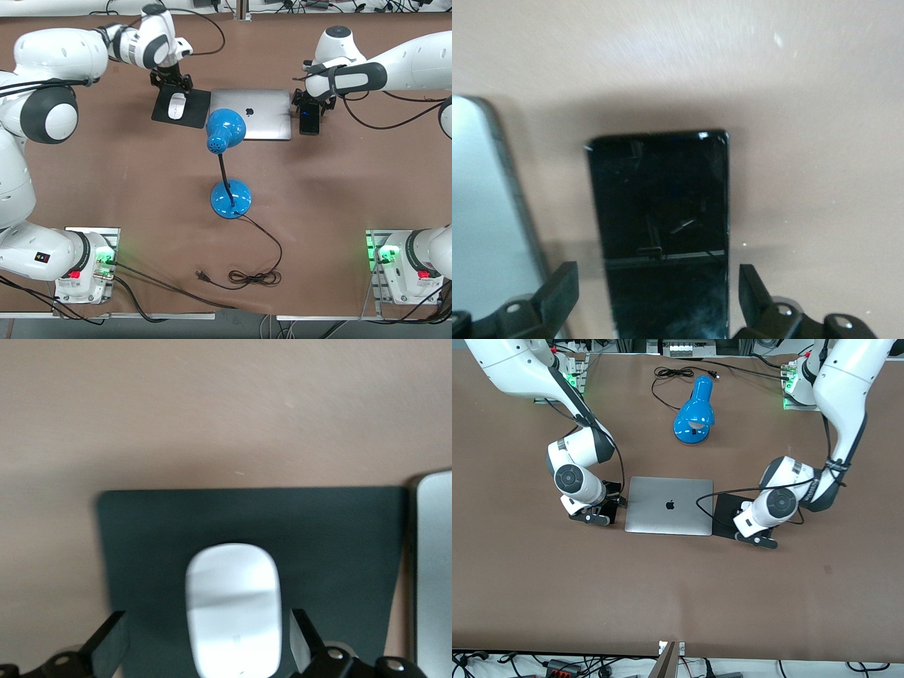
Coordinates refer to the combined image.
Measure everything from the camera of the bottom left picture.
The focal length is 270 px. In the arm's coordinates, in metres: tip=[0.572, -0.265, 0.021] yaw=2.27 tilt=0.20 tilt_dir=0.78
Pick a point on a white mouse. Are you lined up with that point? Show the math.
White mouse: at (233, 608)
Spot straight below the gripper: (211, 602)
Error right in the picture ≈ 0.014 m
Error up in the picture ≈ -0.005 m
Picture right, in the arm's axes = (cos(yaw), sin(yaw)) = (cos(2.27), sin(2.27)) = (-0.644, 0.765)
Picture up, in the arm's axes = (-sin(yaw), cos(yaw)) = (-0.765, -0.644)
Move = error right · picture right + error up · picture up = 0.014 · (-0.644, 0.765) + (-0.005) · (-0.765, -0.644) = (-0.005, 0.014) m
New position = tip + move = (0.572, -0.265) + (-0.005, 0.014) = (0.567, -0.251) m
Distance to move = √((-0.005)² + 0.014²) = 0.015 m
Lined up (within 0.02 m)? 0.015 < 0.02, so yes
